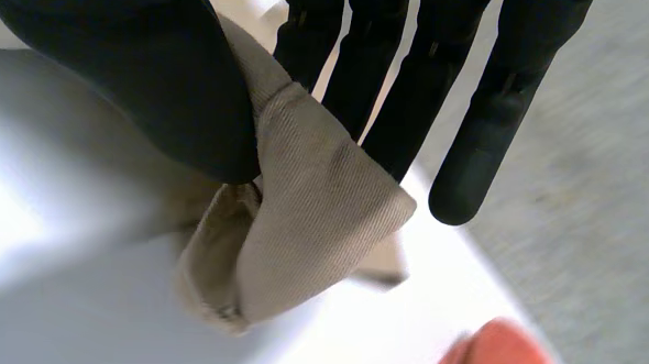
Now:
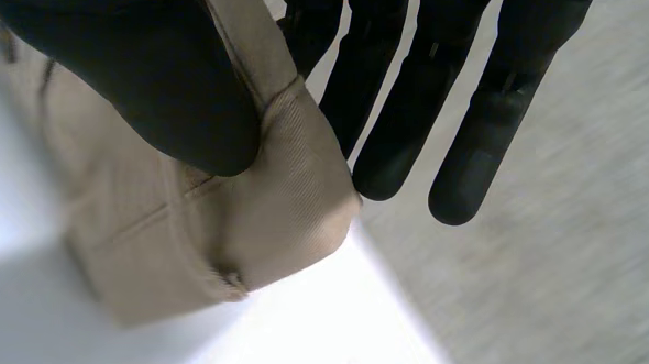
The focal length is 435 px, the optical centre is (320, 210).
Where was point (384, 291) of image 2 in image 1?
[453, 238]
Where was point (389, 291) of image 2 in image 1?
[459, 239]
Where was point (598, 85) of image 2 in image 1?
out of view
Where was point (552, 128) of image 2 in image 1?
[631, 54]
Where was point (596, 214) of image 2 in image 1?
out of view
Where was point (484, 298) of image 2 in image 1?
[559, 242]
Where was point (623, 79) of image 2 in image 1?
out of view
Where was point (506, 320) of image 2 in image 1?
[584, 263]
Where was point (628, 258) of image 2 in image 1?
out of view
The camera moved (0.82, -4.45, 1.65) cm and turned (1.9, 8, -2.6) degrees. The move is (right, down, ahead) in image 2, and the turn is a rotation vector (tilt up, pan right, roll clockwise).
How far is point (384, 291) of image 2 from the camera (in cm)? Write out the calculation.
Match in image 1: (453, 238)
Lens distortion: small
Corrected for the turn = (453, 238) rotated by (-1.9, -8, 2.6) degrees = (388, 256)
Disparity in y = 256 - 291 = -35 px
Pixels from centre = 256 - 210 = 46 px
Depth = (focal length × move down - pixels from centre × move ahead) / disparity = (435 × (-4.45) - 46 × 1.65) / (-35) = (-1935.75 - 75.9) / (-35) = -2011.65 / (-35) = 57.5 cm
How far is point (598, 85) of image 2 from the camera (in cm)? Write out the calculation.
Match in image 1: out of view, so can't triangulate
Estimated depth ≈ 48.1 cm
